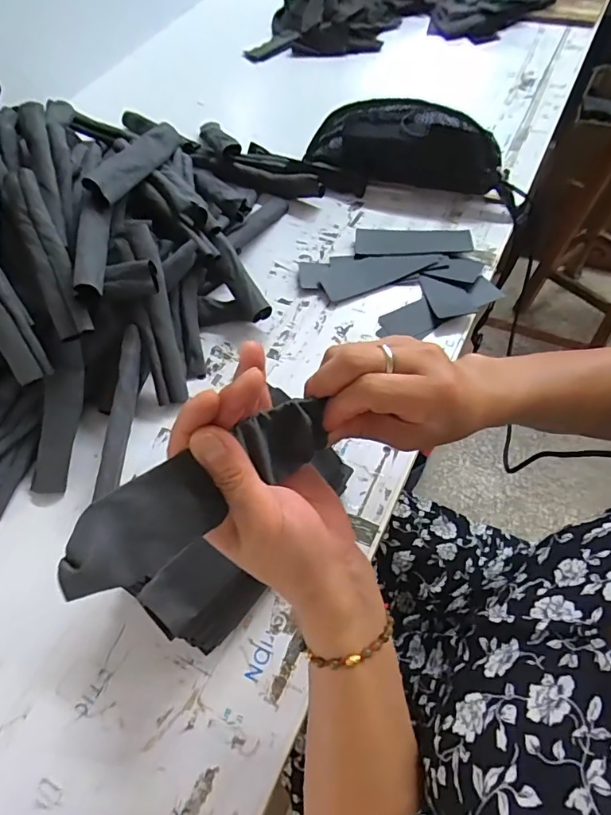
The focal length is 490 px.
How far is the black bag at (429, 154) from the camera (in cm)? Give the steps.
Edges: (308, 145), (528, 206)
True size ~ 31.9 cm
Size in the image = sqrt((528 - 308)**2 + (206 - 145)**2) = 228 px
Distance = focal length * true size / size in the image = 490 * 31.9 / 228 = 68.6 cm
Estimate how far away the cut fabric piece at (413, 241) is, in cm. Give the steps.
Edges: (354, 242), (472, 242)
True size ~ 15.5 cm
Size in the image = 472 - 354 = 118 px
Distance = focal length * true size / size in the image = 490 * 15.5 / 118 = 64.4 cm
